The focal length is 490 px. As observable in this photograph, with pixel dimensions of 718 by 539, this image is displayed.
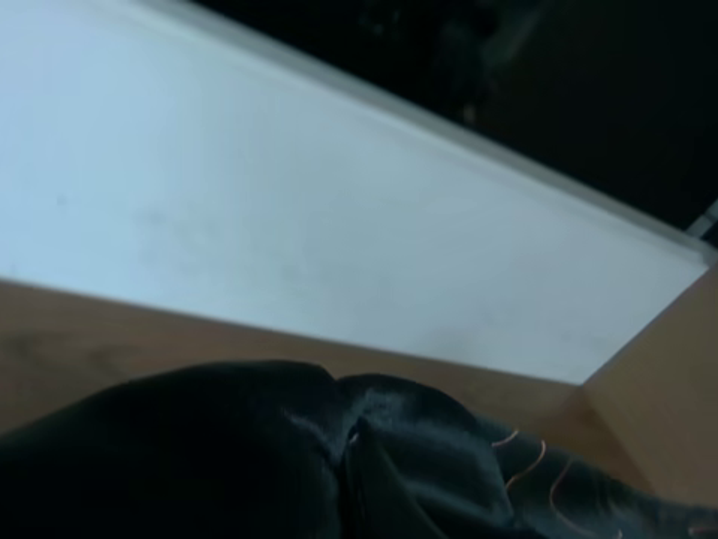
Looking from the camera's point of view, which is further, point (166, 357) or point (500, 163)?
point (500, 163)

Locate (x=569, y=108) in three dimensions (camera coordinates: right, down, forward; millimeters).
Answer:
(331, -255, 791)

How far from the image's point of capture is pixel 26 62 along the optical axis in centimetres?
42.9

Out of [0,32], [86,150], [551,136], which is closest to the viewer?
[0,32]

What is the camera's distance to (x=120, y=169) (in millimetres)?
518

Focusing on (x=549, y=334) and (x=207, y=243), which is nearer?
(x=207, y=243)

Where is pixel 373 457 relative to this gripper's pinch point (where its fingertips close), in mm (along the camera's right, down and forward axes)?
(10, -5, -21)

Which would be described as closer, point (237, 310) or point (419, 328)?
point (237, 310)

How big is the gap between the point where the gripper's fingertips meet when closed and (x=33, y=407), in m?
0.507

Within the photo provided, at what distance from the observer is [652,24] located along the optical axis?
2.459ft

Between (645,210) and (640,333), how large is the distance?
24.6cm

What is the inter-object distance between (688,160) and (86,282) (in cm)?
103.8

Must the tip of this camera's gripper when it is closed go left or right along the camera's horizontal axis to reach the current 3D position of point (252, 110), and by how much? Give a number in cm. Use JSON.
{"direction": "left", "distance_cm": 10.9}

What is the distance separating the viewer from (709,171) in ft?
3.174

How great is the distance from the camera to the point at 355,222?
65.3cm

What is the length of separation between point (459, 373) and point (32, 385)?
27.03 inches

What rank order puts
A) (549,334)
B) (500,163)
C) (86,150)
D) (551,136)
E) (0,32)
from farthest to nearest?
(549,334) → (551,136) → (500,163) → (86,150) → (0,32)

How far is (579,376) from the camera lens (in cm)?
108.3

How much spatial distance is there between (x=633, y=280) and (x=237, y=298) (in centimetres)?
70.0

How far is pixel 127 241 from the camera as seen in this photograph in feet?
1.890

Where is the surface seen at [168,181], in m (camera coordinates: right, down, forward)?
(-0.219, -0.100, 0.542)

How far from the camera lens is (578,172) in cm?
87.5

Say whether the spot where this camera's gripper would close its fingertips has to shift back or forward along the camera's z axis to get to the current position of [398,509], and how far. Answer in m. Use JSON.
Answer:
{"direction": "back", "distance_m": 0.035}

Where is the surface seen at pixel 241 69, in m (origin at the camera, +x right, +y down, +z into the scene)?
(-0.121, -0.204, 0.489)

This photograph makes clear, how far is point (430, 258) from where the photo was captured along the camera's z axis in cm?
73.3

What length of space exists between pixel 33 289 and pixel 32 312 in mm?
38

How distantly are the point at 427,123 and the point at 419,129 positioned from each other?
15 mm
